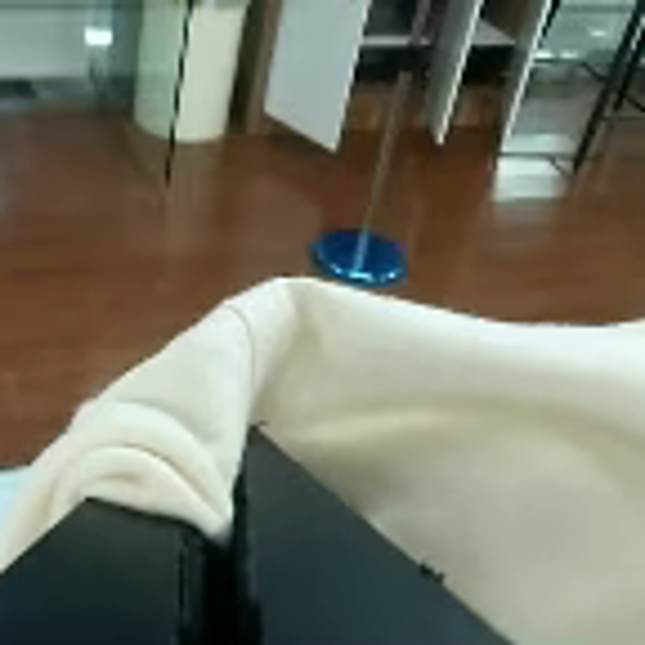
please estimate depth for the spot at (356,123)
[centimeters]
approx. 315cm
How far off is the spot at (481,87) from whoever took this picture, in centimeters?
approx. 325cm
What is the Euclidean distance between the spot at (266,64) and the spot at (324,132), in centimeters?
approx. 28cm
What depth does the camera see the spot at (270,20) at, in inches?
approx. 111in
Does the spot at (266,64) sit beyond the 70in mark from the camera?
yep
